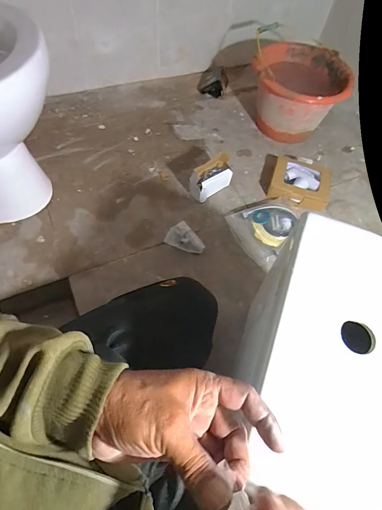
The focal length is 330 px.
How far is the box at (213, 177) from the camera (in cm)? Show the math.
Endpoints: (189, 192), (229, 166)
True span: about 12.8 cm
Span in the image = sqrt((229 - 189)^2 + (192 - 166)^2) = 48 px
Depth = focal length * true span / span in the image = 330 * 12.8 / 48 = 88.0 cm
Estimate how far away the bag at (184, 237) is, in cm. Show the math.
Endpoints: (173, 225), (199, 254)
True span: about 9.6 cm
Span in the image = sqrt((199 - 173)^2 + (254 - 225)^2) = 39 px
Depth = focal length * true span / span in the image = 330 * 9.6 / 39 = 81.2 cm
